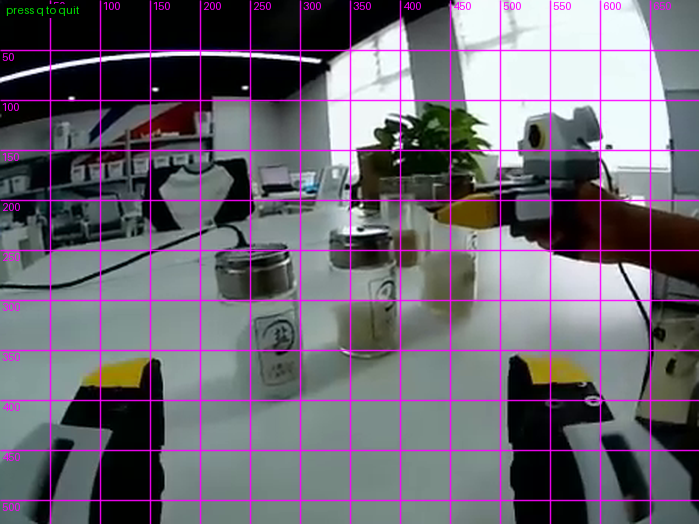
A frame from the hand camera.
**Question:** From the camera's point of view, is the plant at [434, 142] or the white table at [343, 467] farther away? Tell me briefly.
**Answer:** the plant

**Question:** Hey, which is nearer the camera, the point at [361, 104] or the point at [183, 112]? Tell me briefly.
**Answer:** The point at [361, 104], by the look of it.

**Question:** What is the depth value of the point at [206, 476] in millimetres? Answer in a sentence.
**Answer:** It's roughly 113 millimeters from the lens.

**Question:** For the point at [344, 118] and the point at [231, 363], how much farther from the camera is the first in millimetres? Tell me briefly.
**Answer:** By about 3735 millimeters.

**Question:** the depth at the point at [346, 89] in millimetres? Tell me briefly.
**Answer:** Estimated at 3817 millimeters.

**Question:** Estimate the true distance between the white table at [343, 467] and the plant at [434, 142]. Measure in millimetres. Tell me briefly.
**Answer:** 960 millimeters

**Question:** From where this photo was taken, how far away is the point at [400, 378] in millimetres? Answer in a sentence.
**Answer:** It's about 195 millimeters away.

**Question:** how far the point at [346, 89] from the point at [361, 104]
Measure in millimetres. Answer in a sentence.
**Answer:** I get 437 millimeters.

